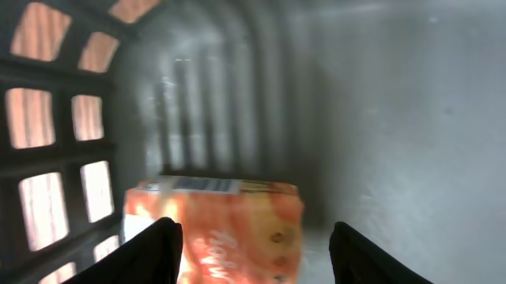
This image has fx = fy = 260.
The left/right displacement of the orange packet located at <229, 229> relative to the tool tip is 1 centimeter left.
The range from the camera to the orange packet located at <229, 229> is 10 centimeters.
